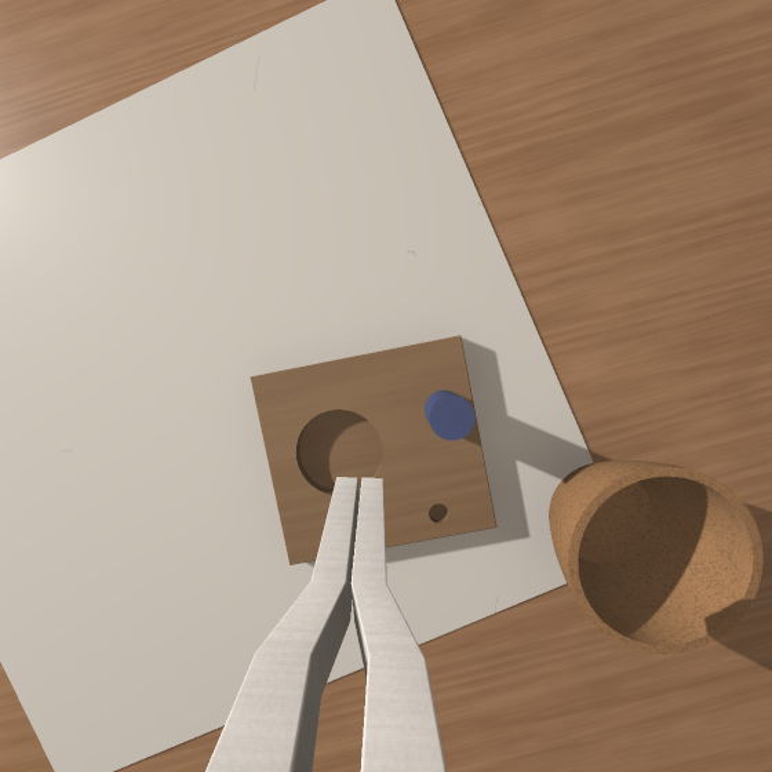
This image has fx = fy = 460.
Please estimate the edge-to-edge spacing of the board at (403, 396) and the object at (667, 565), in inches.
about 1 in
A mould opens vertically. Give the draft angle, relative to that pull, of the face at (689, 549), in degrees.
about 12 deg
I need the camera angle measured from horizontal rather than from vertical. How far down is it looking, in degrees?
about 87 deg
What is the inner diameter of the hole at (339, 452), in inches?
about 2 in
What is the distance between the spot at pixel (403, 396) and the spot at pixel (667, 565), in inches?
about 6 in
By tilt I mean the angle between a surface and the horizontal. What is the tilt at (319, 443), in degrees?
about 0 deg
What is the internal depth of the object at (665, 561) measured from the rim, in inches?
about 2 in
